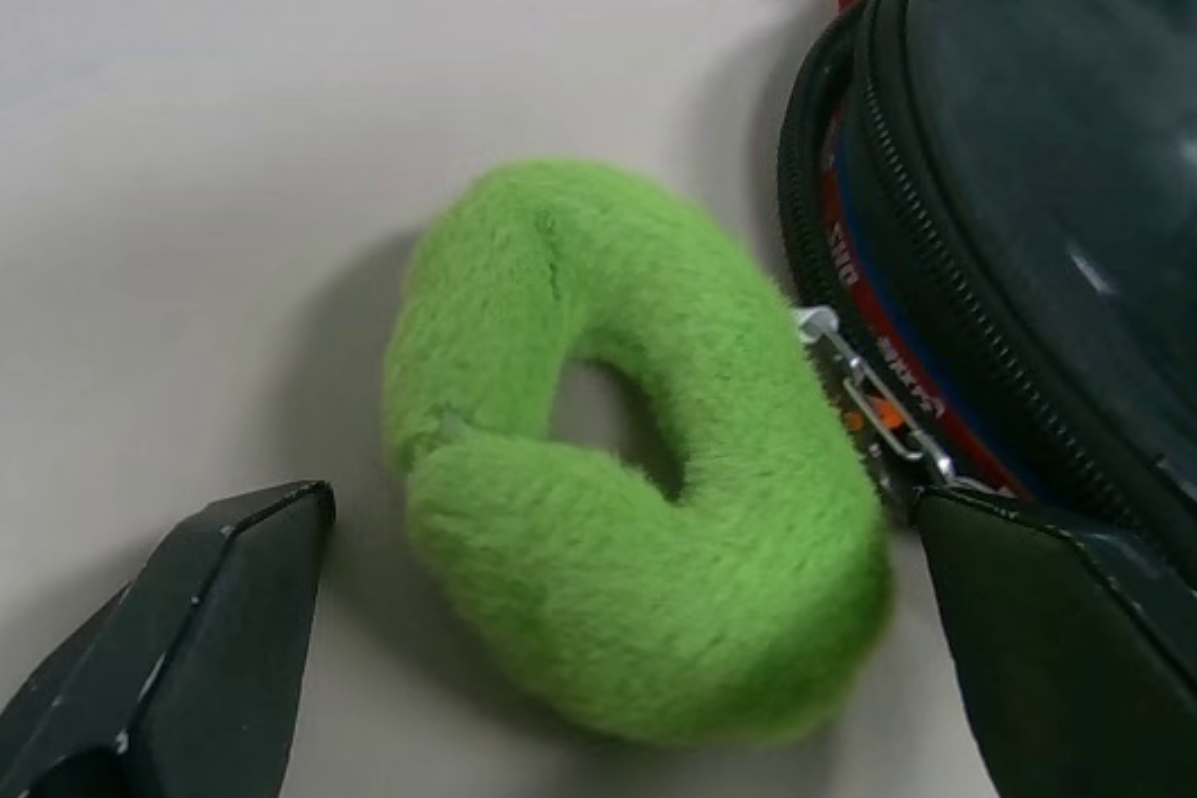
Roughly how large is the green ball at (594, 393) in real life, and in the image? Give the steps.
Physical size ≈ 7.3 cm
Edge pixels: (500, 168), (739, 740)
Size in pixels = √((739 - 500)² + (740 - 168)²) = 620 px
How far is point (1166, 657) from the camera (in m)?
0.063
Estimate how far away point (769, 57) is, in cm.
17.1
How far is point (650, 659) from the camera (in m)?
0.086
